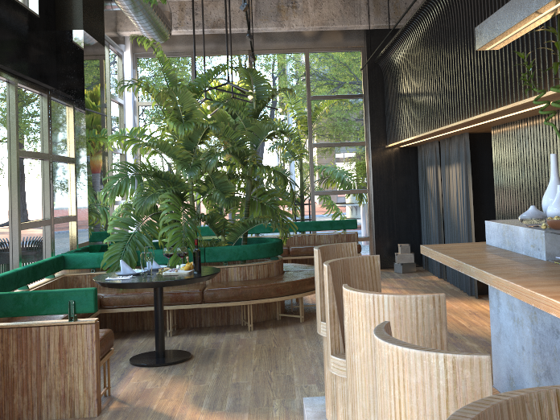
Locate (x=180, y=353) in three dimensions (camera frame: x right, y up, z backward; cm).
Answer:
(-88, -127, -655)

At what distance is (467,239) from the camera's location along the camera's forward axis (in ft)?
29.0

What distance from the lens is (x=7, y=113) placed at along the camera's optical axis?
6770 mm

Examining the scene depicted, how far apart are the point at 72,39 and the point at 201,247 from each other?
2704mm

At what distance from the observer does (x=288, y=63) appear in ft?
39.6

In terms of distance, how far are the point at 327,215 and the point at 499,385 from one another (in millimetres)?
7771

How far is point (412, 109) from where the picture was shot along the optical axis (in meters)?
9.67

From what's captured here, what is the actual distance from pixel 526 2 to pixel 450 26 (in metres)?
3.97

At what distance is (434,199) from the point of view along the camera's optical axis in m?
10.5

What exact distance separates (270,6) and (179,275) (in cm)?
627

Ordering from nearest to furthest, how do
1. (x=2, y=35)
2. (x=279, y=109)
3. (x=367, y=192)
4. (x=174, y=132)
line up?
(x=2, y=35) → (x=174, y=132) → (x=279, y=109) → (x=367, y=192)

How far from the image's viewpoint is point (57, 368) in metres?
4.94

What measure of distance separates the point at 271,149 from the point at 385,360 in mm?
10530

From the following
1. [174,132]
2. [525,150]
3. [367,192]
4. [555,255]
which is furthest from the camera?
[367,192]

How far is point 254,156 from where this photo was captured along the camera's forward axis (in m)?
8.54

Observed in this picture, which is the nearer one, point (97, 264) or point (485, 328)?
point (485, 328)

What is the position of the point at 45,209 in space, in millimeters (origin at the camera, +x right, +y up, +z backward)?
(-2503, 15, -7820)

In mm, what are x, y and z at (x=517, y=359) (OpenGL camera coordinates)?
(1365, -852, -4110)

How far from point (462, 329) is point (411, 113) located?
3.73 metres

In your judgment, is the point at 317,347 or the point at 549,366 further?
the point at 317,347

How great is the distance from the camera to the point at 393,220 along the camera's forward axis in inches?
471

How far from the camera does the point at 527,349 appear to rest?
155 inches

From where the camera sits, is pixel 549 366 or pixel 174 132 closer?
pixel 549 366
